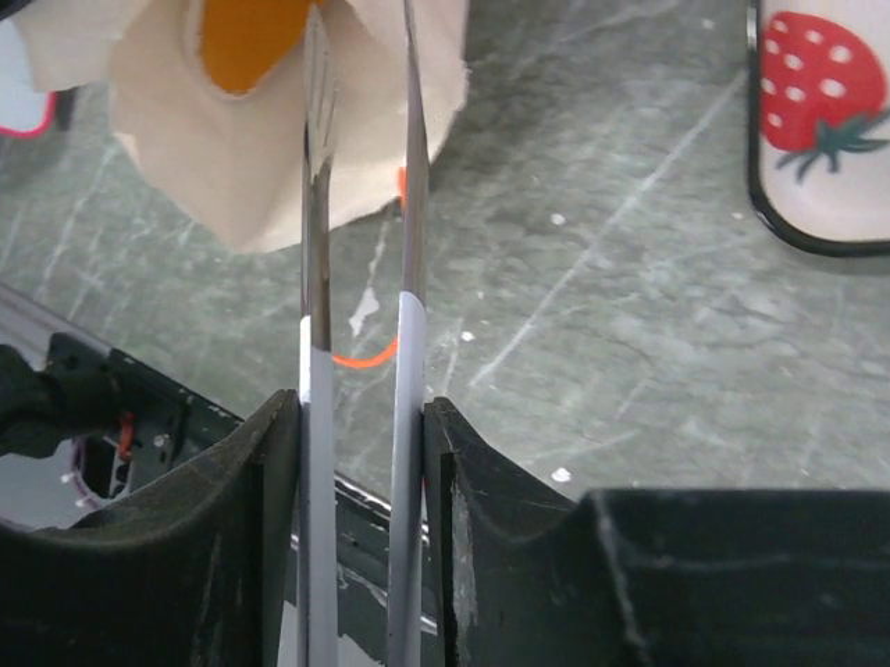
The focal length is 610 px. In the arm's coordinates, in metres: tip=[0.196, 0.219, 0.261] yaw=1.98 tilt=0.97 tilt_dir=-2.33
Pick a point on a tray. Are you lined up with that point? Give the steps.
Tray: pixel (858, 63)
Going straight down, the gripper lands at: (584, 359)
Error right in the image ≈ 0.135 m
Error up in the image ≈ 0.152 m
Image right, in the arm's axes = (cos(yaw), sin(yaw)) = (cos(1.98), sin(1.98)) = (-0.398, 0.917)
Image up, in the arm's axes = (-sin(yaw), cos(yaw)) = (-0.917, -0.398)
Move = error right · image right + error up · image up = 0.135 · (-0.398, 0.917) + 0.152 · (-0.917, -0.398) = (-0.193, 0.063) m
New position = tip + move = (0.196, 0.219) + (-0.193, 0.063) = (0.003, 0.282) m
Distance to move = √((-0.193)² + 0.063²) = 0.203 m
Lined up (within 0.02 m)? 0.203 ≥ 0.02, so no
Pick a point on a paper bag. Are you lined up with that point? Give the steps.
Paper bag: pixel (195, 59)
Going straight down, the gripper lands at: (584, 359)
Error right in the image ≈ -0.190 m
Error up in the image ≈ 0.174 m
Image right, in the arm's axes = (cos(yaw), sin(yaw)) = (cos(1.98), sin(1.98)) = (-0.398, 0.917)
Image up, in the arm's axes = (-sin(yaw), cos(yaw)) = (-0.917, -0.398)
Move = error right · image right + error up · image up = -0.190 · (-0.398, 0.917) + 0.174 · (-0.917, -0.398) = (-0.084, -0.243) m
New position = tip + move = (0.196, 0.219) + (-0.084, -0.243) = (0.112, -0.024) m
Distance to move = √((-0.084)² + (-0.243)²) = 0.257 m
Lined up (within 0.02 m)? 0.257 ≥ 0.02, so no
